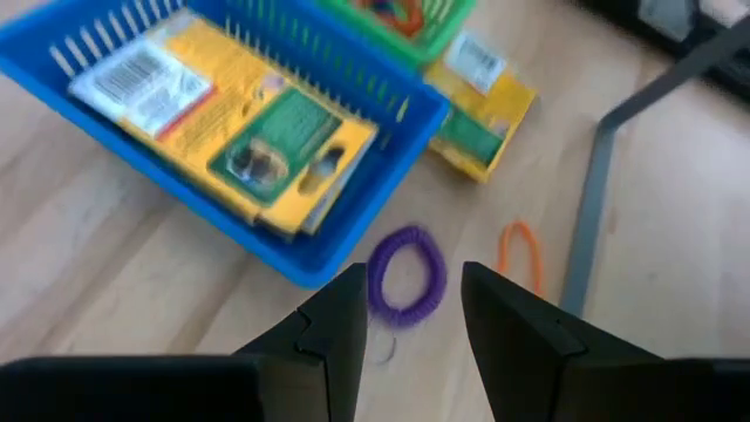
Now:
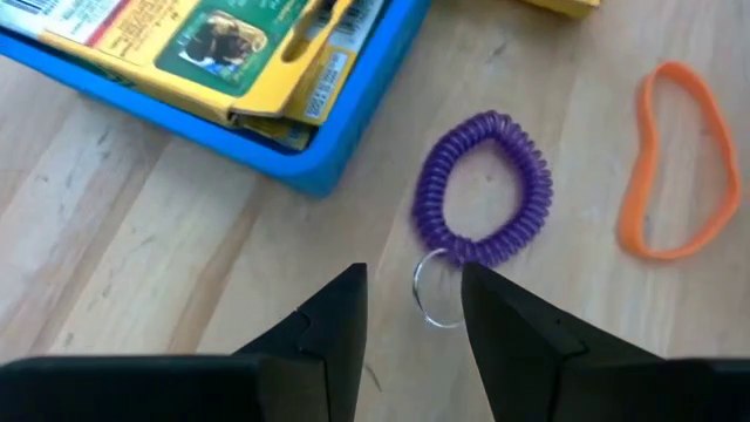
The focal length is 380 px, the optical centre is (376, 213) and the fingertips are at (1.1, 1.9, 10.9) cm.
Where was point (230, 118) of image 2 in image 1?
[255, 222]
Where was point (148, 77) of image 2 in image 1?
[201, 178]
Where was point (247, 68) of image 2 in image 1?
[272, 189]
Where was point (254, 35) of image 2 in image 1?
[280, 165]
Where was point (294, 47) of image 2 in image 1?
[307, 181]
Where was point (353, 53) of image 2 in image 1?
[339, 188]
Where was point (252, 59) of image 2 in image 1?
[276, 182]
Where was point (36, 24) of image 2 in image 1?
[117, 111]
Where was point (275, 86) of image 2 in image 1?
[293, 209]
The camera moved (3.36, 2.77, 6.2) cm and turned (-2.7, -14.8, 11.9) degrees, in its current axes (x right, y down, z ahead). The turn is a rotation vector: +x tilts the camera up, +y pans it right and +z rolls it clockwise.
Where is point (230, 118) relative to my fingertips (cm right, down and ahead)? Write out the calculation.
In image 1: (255, 222)
Lens distortion: small
With the camera's turn undone = (255, 222) rotated by (2.7, 14.8, -11.9) degrees = (359, 218)
Shift in x = 359 − 230 = 129 px
Pixels from centre = 359 − 376 = -17 px
Depth = (focal length × move right − pixels from centre × move ahead) / shift = (380 × 3.36 − (-17) × 6.2) / 129 = (1276.8 − (-105.4)) / 129 = 1382.2 / 129 = 10.7 cm
Right of the camera = (x − centre x) × depth / focal length = (230 − 376) × 10.7 / 380 = -4.1 cm
Down from the camera = (y − centre y) × depth / focal length = (118 − 213) × 10.7 / 380 = -2.7 cm
From the fingertips = (right, down, depth) − fingertips = (-4.1, -2.7, 10.7) − (1.1, 1.9, 10.9) = (-5.2, -4.6, -0.2) cm
If I closed now, would that point be between the fingertips? no
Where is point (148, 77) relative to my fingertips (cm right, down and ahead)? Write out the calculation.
In image 1: (201, 178)
Lens distortion: small
With the camera's turn undone = (201, 178) rotated by (2.7, 14.8, -11.9) degrees = (304, 188)
Shift in x = 304 − 148 = 156 px
Pixels from centre = 304 − 376 = -72 px
Depth = (focal length × move right − pixels from centre × move ahead) / shift = (380 × 3.36 − (-72) × 6.2) / 156 = (1276.8 − (-446.4)) / 156 = 1723.2 / 156 = 11.0 cm
Right of the camera = (x − centre x) × depth / focal length = (148 − 376) × 11.0 / 380 = -6.6 cm
Down from the camera = (y − centre y) × depth / focal length = (77 − 213) × 11.0 / 380 = -3.9 cm
From the fingertips = (right, down, depth) − fingertips = (-6.6, -3.9, 11.0) − (1.1, 1.9, 10.9) = (-7.7, -5.8, 0.1) cm
If I closed now, would that point be between the fingertips? no
